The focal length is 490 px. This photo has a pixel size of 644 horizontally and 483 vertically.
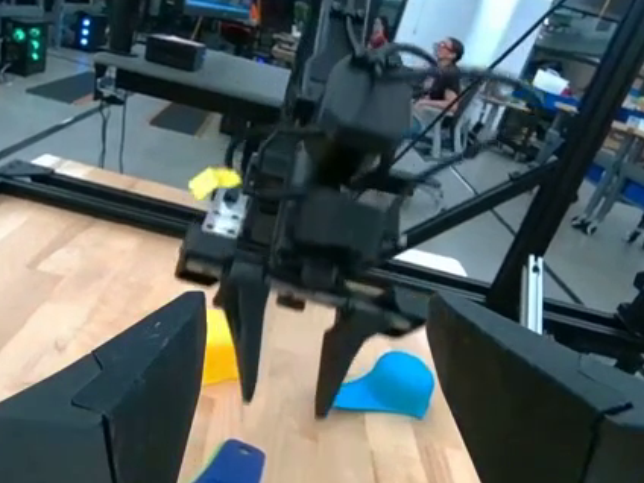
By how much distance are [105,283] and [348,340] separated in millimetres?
328

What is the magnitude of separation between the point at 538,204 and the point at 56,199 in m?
0.66

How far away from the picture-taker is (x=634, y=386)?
70mm

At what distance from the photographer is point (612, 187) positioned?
4.58 metres

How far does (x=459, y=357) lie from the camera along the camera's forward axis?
94mm

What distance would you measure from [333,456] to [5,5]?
5.34 m

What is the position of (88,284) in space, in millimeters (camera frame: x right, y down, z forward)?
(-259, 48, 521)

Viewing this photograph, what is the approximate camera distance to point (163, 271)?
0.59m

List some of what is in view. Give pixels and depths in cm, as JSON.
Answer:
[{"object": "yellow cup", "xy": [217, 356], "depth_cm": 44.4}]

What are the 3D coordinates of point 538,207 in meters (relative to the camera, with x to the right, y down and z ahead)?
(0.287, -0.046, 0.690)

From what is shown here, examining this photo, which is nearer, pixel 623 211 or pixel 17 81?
pixel 17 81

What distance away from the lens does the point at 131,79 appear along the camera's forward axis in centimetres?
100.5

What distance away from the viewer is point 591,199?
481.9cm

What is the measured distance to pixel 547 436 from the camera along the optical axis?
0.07 metres

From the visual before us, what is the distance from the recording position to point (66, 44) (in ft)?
17.24

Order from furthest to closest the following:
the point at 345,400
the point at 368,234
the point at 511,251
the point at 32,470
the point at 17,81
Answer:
the point at 17,81, the point at 511,251, the point at 345,400, the point at 368,234, the point at 32,470

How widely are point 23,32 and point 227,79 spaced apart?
4.40 meters

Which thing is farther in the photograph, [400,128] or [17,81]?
[17,81]
